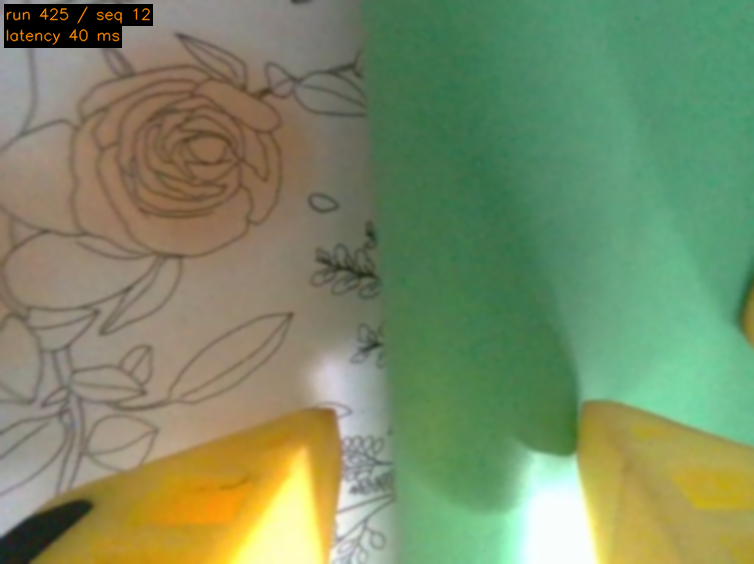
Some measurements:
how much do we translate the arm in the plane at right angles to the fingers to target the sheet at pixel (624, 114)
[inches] Right: 1.1in and up: 1.8in.
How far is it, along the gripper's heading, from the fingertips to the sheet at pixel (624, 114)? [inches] 1.0in.
